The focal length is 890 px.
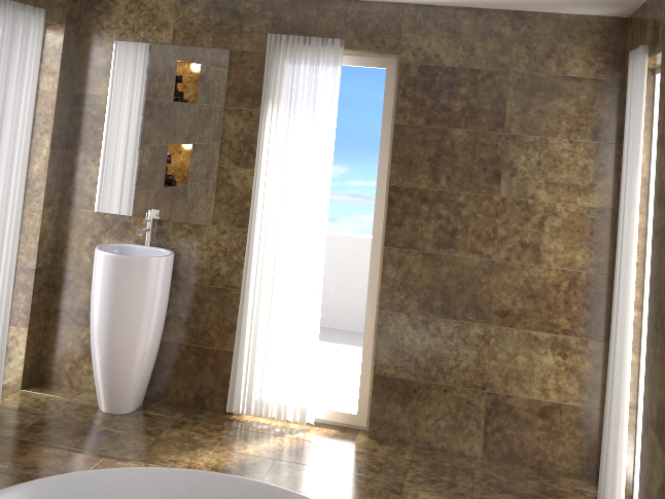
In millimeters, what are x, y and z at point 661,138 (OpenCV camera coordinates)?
(1361, -455, 3717)

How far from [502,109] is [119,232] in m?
2.45

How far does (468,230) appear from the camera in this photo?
522 centimetres

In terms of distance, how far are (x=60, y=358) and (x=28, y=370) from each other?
20cm

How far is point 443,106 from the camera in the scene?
515cm

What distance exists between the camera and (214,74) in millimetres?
5381

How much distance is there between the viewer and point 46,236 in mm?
5608

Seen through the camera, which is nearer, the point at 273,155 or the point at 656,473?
the point at 656,473

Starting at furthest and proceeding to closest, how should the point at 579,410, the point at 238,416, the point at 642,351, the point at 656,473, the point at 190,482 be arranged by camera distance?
the point at 238,416 → the point at 579,410 → the point at 642,351 → the point at 190,482 → the point at 656,473

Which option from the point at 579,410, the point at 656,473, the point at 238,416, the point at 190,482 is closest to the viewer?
the point at 656,473

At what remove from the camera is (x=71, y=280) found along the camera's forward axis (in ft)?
18.8

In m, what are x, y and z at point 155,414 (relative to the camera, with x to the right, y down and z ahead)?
(-1.02, 0.91, 5.50)

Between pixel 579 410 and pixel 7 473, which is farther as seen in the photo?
pixel 579 410

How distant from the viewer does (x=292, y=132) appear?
209 inches

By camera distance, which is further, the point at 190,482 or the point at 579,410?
the point at 579,410

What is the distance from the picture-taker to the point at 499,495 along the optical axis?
4895mm

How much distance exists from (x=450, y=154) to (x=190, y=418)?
212 cm

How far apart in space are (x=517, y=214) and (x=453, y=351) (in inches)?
33.4

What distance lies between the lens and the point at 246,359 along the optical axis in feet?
18.1

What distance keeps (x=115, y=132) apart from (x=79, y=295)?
103 cm

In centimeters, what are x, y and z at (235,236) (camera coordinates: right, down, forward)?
(-59, -8, 549)

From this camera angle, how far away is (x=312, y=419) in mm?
5529

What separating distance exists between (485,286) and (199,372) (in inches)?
69.9
